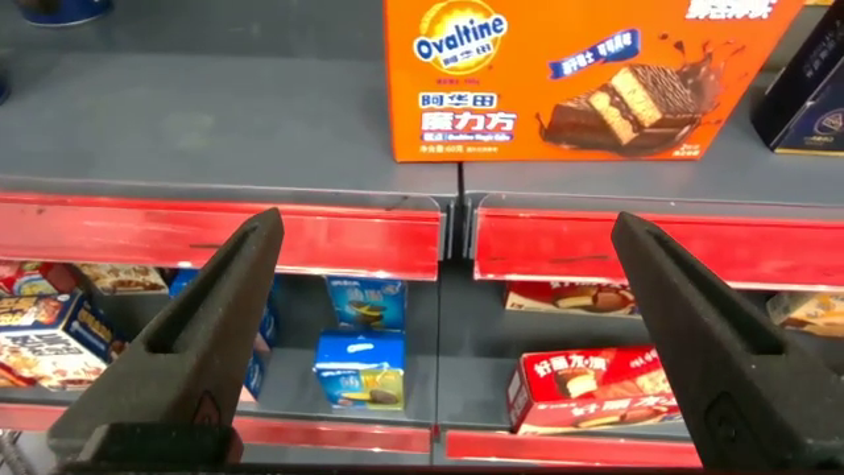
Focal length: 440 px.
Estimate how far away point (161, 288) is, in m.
0.639
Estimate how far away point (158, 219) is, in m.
0.233
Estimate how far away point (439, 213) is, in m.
0.228
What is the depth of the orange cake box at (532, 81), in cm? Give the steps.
Real size ~ 17.3 cm
Opposite edges: (389, 81), (751, 81)
Size in pixels = 751 - 389 = 362 px
Distance = focal length * real size / size in pixels = 440 * 17.3 / 362 = 21.0 cm
